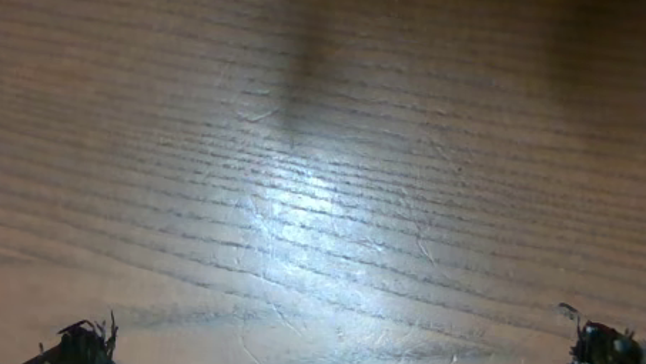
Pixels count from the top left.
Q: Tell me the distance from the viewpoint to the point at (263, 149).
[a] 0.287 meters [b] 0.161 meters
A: [b] 0.161 meters
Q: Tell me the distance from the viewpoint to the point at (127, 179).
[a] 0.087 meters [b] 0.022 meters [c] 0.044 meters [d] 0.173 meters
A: [d] 0.173 meters
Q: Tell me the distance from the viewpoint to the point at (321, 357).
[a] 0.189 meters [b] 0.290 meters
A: [a] 0.189 meters
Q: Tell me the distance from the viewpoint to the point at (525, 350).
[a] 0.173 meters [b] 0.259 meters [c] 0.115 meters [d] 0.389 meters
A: [a] 0.173 meters
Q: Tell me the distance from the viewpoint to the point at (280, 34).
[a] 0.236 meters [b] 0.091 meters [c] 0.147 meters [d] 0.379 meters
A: [c] 0.147 meters
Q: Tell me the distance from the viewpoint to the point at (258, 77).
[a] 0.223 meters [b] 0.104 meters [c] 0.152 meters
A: [c] 0.152 meters
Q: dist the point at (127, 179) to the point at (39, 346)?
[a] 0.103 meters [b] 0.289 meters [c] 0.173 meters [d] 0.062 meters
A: [a] 0.103 meters
